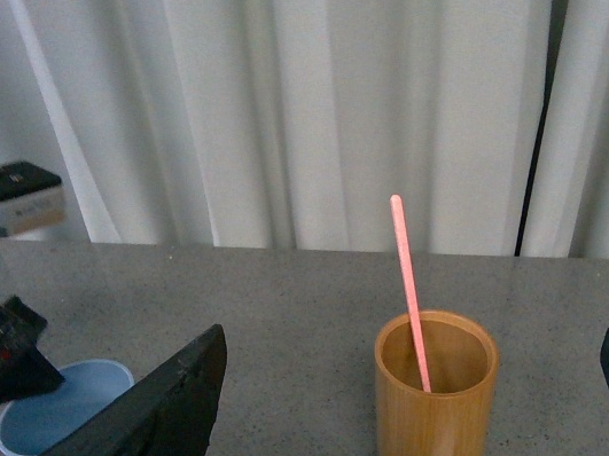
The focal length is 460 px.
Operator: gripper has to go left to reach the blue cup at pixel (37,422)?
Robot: Yes
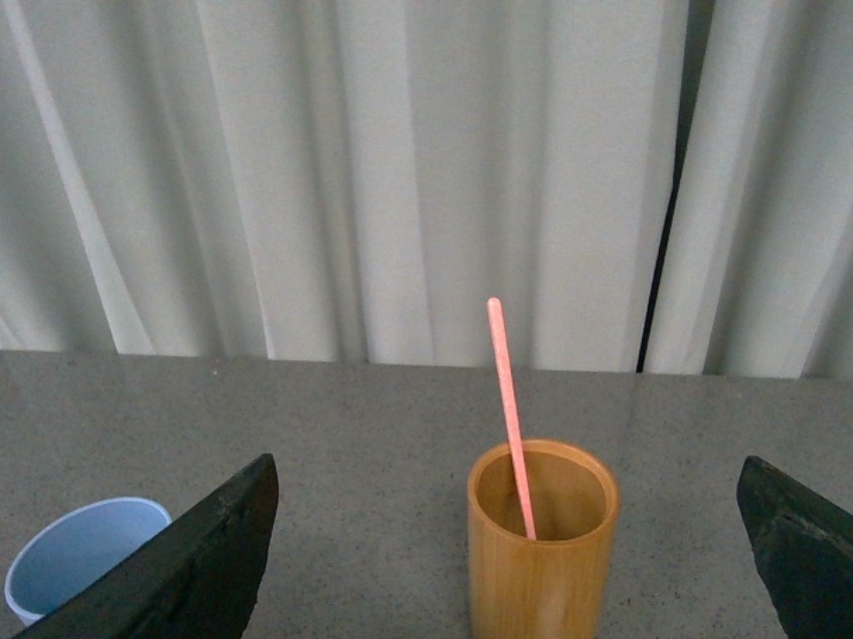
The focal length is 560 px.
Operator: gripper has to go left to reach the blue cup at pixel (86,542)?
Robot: Yes
